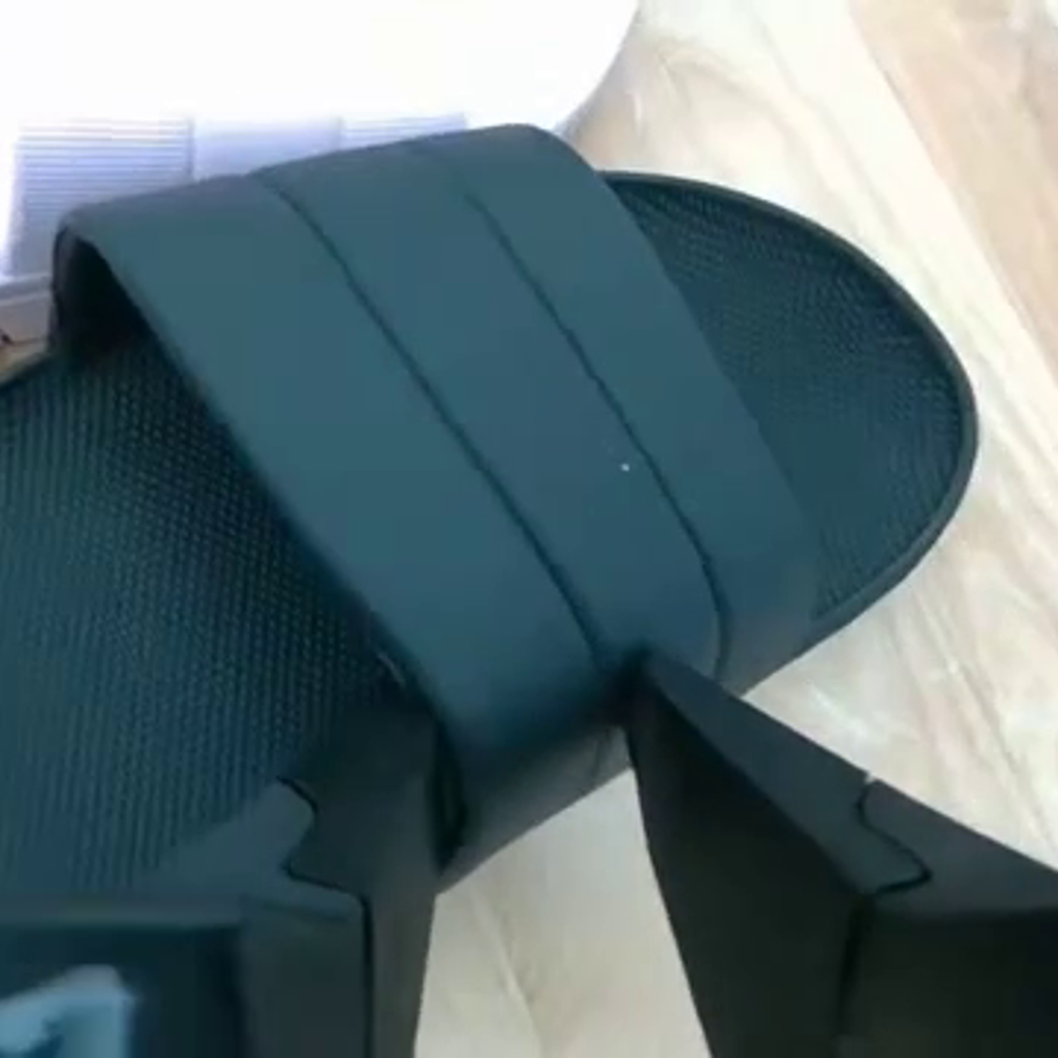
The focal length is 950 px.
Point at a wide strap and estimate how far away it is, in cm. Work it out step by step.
Location: (404, 298)
Opposite edges: (270, 172), (613, 686)
Apparent size = √((613 - 270)² + (686 - 172)²) = 618 px
Physical size ≈ 7.5 cm
Distance from the camera = focal length · physical size / apparent size = 950 · 7.5 / 618 = 11.5 cm
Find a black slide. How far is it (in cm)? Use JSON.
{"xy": [483, 424], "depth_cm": 11.0}
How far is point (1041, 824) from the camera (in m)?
0.162
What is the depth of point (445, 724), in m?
0.096
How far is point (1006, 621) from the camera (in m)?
0.171
